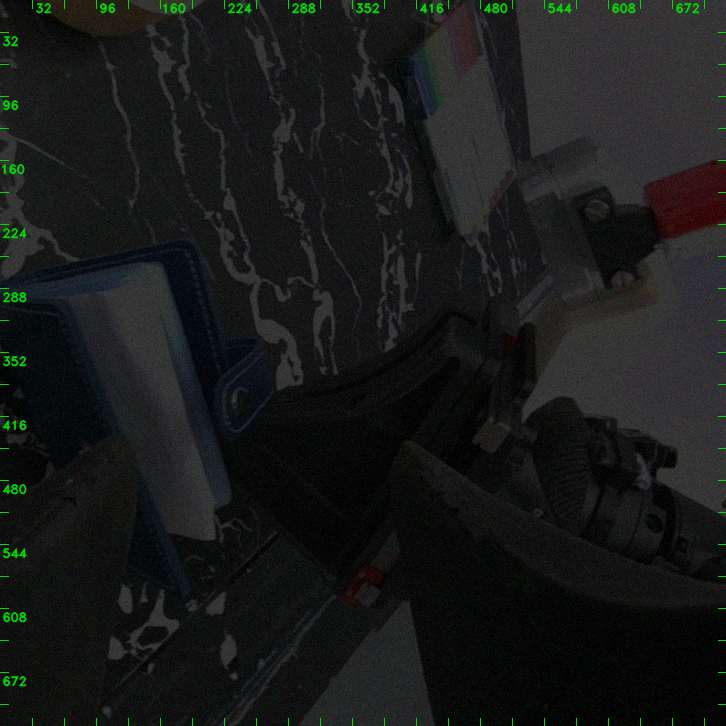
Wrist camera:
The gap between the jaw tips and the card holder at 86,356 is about seventy-two millimetres.
